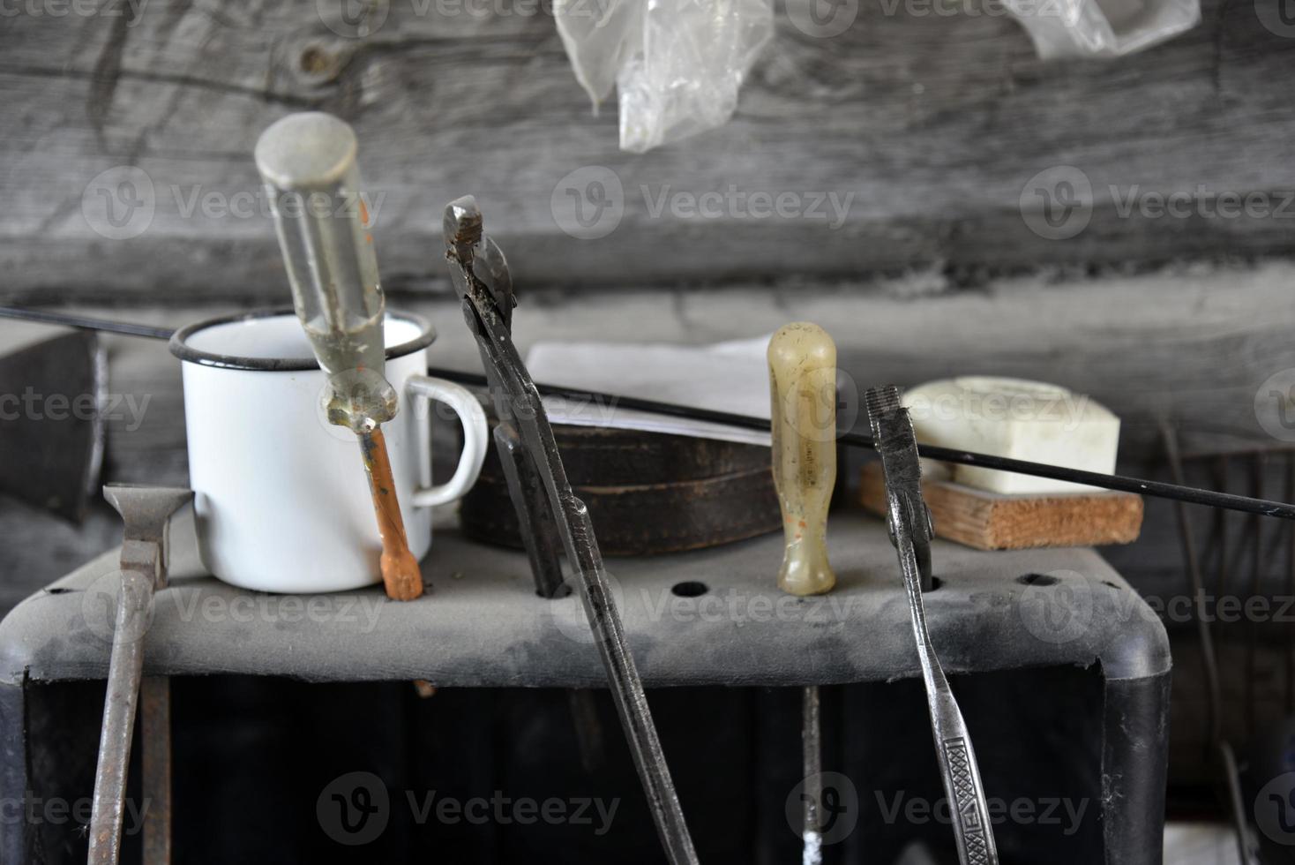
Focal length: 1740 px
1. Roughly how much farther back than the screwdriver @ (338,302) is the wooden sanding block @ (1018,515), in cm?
15.4
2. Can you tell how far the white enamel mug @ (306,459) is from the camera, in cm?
58.4
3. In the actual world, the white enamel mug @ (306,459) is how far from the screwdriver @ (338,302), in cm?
11.9
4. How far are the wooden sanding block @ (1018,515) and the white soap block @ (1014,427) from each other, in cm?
3.2
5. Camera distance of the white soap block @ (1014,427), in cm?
62.5
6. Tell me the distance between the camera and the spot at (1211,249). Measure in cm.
74.2
